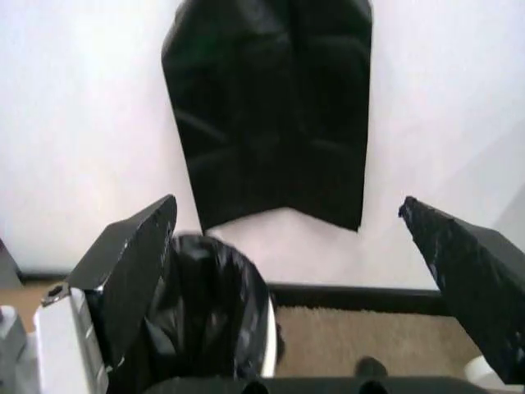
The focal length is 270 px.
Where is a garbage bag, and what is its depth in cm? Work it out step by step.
Location: (267, 75)
Endpoints: (175, 114), (367, 114)
Apparent size = 367 - 175 = 192 px
True size ≈ 28.6 cm
Distance from the camera = focal length * true size / apparent size = 270 * 28.6 / 192 = 40.2 cm
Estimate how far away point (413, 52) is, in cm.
36.7
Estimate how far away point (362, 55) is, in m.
0.335
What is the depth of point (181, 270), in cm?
38.3
